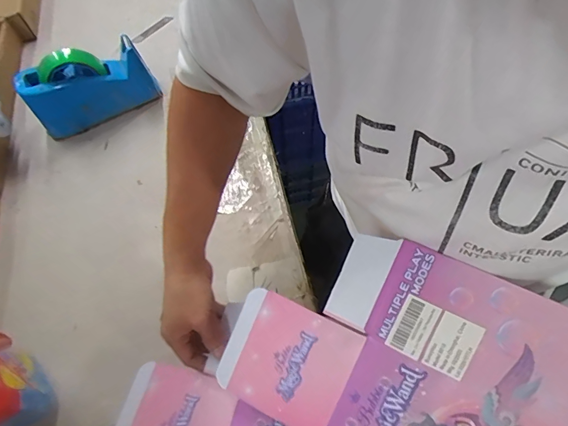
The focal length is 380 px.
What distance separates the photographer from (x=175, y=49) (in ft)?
2.45

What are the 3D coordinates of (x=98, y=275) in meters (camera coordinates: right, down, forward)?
(-0.270, 0.091, 0.543)

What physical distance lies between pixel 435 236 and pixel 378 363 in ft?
0.40

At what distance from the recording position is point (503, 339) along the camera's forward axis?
0.31 metres

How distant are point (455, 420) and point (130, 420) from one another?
0.31 meters

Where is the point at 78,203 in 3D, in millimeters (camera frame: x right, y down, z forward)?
(-325, -15, 592)

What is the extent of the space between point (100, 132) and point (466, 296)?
632 millimetres

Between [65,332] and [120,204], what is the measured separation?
0.658 ft

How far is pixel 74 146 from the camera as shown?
65.2 cm

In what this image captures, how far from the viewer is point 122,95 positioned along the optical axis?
0.65m

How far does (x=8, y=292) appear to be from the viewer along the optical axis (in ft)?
1.65

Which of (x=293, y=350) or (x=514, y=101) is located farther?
(x=293, y=350)

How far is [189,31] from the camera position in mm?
297

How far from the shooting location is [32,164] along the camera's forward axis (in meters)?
0.64

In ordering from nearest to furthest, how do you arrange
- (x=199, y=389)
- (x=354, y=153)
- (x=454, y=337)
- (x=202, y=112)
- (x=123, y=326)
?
1. (x=354, y=153)
2. (x=454, y=337)
3. (x=202, y=112)
4. (x=199, y=389)
5. (x=123, y=326)

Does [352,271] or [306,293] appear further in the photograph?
[306,293]

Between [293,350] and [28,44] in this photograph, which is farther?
[28,44]

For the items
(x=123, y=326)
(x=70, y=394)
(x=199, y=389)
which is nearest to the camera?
(x=199, y=389)

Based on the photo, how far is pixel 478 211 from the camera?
278 mm

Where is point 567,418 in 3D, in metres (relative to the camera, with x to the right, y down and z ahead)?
(0.228, 0.166, 0.306)

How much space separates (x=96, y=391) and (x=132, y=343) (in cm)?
6.6

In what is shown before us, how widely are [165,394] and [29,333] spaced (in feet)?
0.74

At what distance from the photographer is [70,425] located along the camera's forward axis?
1.466 feet
